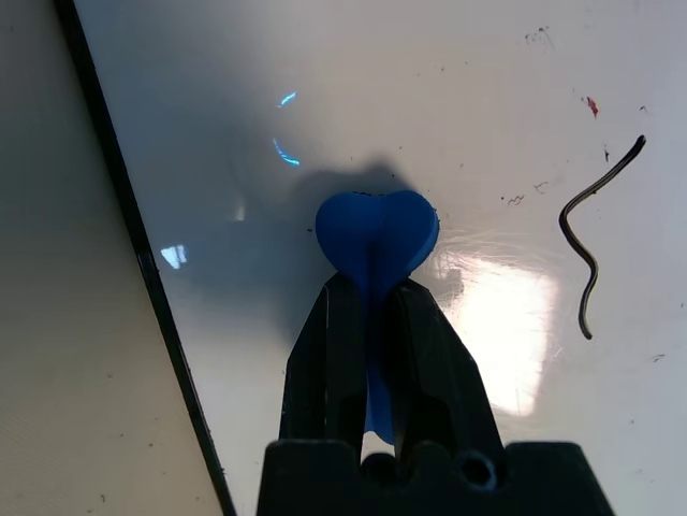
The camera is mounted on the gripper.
closest to lens, the spot at (224, 77) or the spot at (354, 345): The spot at (354, 345)
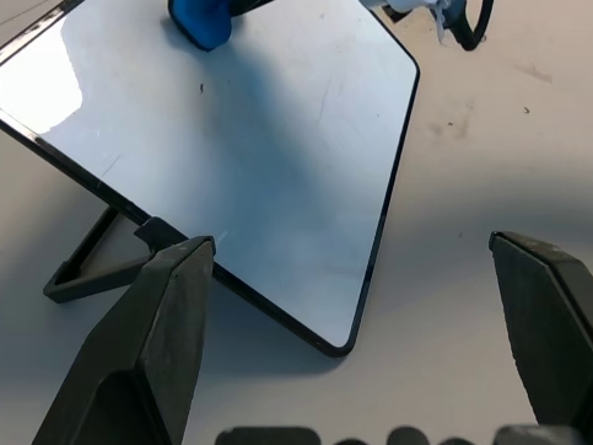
closest to lens, the spot at (379, 44) or the spot at (119, 166): The spot at (119, 166)
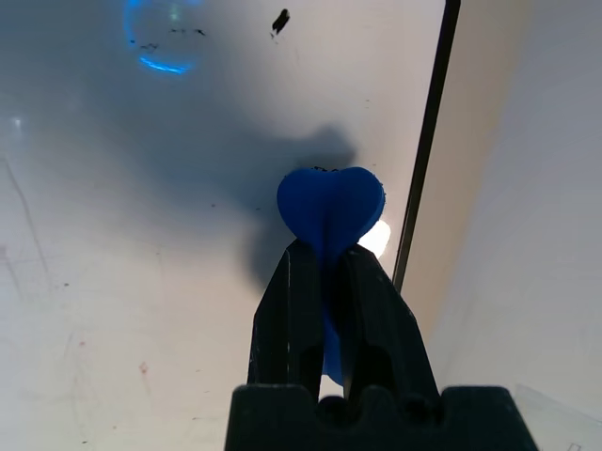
closest to lens, the spot at (61, 431) or the spot at (319, 357): The spot at (319, 357)
